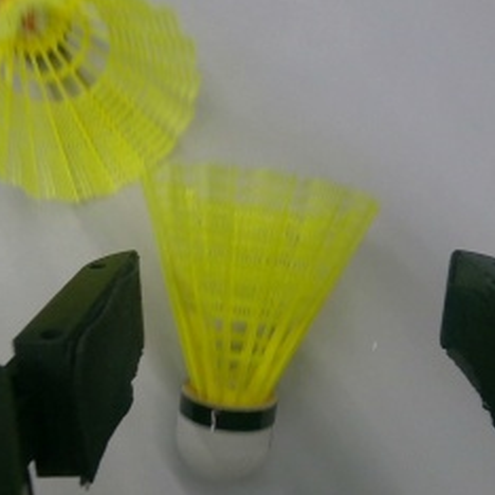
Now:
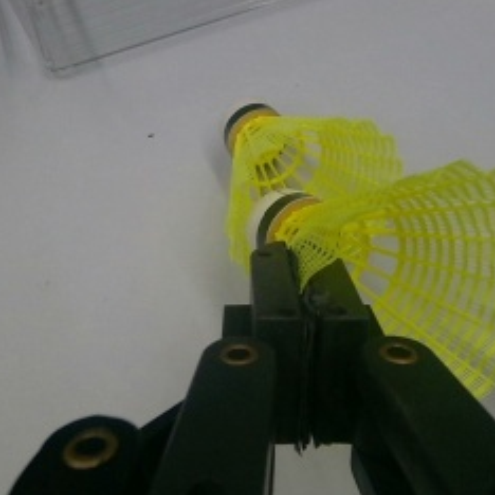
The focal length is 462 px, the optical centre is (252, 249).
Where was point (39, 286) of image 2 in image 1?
out of view
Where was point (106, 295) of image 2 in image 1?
out of view
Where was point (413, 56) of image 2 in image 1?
out of view
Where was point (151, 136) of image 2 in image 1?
out of view
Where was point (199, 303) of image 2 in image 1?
out of view
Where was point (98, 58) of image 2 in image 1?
out of view
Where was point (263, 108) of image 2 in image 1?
out of view
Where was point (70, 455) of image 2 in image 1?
on the gripper
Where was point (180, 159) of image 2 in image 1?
out of view
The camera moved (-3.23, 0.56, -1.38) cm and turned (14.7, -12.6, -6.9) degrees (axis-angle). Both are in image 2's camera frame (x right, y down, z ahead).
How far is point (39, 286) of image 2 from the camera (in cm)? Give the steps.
In image 1: out of view, so can't triangulate
Estimated depth ≈ 18.3 cm
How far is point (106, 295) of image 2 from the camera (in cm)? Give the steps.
In image 1: out of view, so can't triangulate
Estimated depth ≈ 18.0 cm
